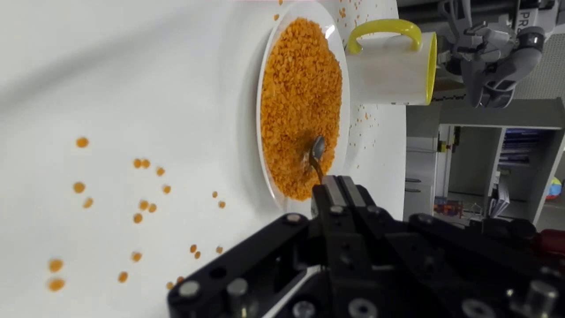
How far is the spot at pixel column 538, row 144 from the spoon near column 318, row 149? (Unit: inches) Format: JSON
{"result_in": 103}

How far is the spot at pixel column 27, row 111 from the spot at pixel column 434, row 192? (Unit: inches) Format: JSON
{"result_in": 105}

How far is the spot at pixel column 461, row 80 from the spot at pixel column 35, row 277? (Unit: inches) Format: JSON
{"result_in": 71}

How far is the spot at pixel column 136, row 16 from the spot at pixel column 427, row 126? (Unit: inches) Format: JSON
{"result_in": 94}

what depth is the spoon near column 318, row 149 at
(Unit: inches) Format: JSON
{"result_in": 11}

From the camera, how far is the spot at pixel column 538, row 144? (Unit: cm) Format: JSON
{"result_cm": 216}

